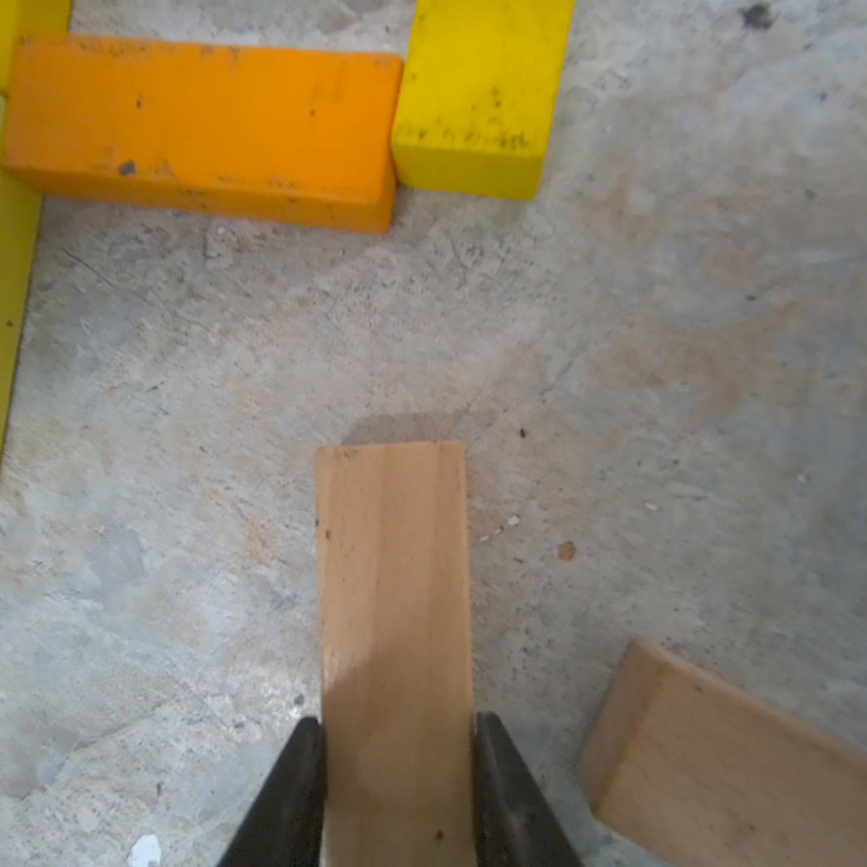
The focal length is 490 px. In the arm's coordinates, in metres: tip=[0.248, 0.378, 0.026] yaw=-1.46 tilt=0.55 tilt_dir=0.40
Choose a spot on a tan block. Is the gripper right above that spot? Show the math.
Tan block: pixel (393, 584)
Going straight down, the gripper lands at: (394, 737)
Gap right in the image ≈ 0.001 m
Gap up in the image ≈ 0.029 m
Image right, in the arm's axes = (cos(yaw), sin(yaw)) = (cos(-1.46), sin(-1.46)) = (0.111, -0.994)
Image up, in the arm's axes = (-sin(yaw), cos(yaw)) = (0.994, 0.111)
Move = gap right * image right + gap up * image up = 0.001 * (0.111, -0.994) + 0.029 * (0.994, 0.111) = (0.029, 0.002) m
Goal = tip + move = (0.248, 0.378) + (0.029, 0.002) = (0.277, 0.380) m
Distance to move = sqrt(0.029^2 + 0.002^2) = 0.029 m
Lined up (within 0.02 m)? 0.029 >= 0.02, so no
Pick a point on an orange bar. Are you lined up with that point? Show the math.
Orange bar: pixel (200, 124)
Going straight down, the gripper lands at: (394, 737)
Gap right in the image ≈ -0.040 m
Gap up in the image ≈ 0.116 m
Image right, in the arm's axes = (cos(yaw), sin(yaw)) = (cos(-1.46), sin(-1.46)) = (0.111, -0.994)
Image up, in the arm's axes = (-sin(yaw), cos(yaw)) = (0.994, 0.111)
Move = gap right * image right + gap up * image up = -0.040 * (0.111, -0.994) + 0.116 * (0.994, 0.111) = (0.111, 0.053) m
Goal = tip + move = (0.248, 0.378) + (0.111, 0.053) = (0.359, 0.431) m
Distance to move = sqrt(0.111^2 + 0.053^2) = 0.123 m
Lined up (within 0.02 m)? 0.123 >= 0.02, so no
